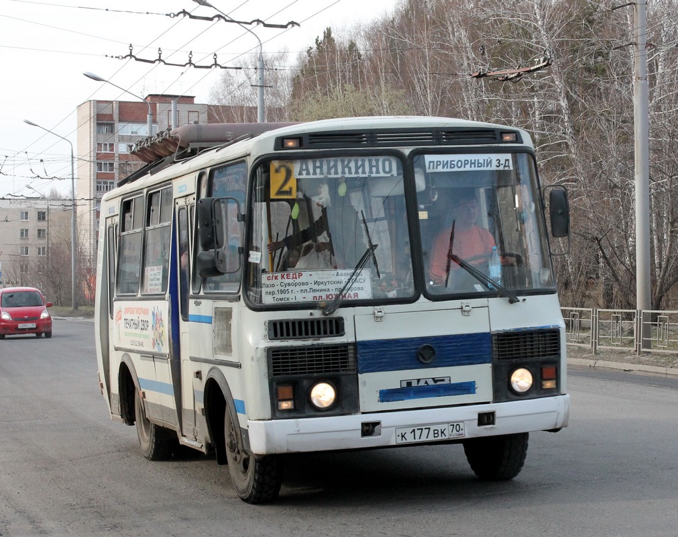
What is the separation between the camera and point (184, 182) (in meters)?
8.37

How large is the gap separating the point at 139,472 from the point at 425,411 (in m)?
3.42

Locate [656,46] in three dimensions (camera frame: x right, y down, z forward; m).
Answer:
(7.07, -4.93, 22.75)

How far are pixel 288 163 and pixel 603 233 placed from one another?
1919 centimetres

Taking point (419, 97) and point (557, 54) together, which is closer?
point (557, 54)

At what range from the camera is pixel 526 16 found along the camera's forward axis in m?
33.0

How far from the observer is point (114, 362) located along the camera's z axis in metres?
10.6

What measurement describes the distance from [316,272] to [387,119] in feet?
4.20

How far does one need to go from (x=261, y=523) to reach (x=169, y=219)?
124 inches

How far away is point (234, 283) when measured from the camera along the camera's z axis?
23.3ft

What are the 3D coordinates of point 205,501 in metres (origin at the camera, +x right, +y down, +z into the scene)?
(-0.98, 1.72, 7.53)

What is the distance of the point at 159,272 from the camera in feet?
29.4

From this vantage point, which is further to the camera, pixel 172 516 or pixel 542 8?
pixel 542 8

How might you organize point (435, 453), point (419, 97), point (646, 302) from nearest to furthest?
point (435, 453)
point (646, 302)
point (419, 97)

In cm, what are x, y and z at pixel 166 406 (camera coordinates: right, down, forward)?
(-150, 120, 889)

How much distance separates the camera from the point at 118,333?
1037cm

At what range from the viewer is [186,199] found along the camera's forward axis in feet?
27.2

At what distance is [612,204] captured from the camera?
25.3 metres

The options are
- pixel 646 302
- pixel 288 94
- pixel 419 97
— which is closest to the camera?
pixel 646 302

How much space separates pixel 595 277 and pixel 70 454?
746 inches

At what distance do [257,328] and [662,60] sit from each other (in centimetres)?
2530

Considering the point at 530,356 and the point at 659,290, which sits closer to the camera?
the point at 530,356

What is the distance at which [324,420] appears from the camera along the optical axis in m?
6.60
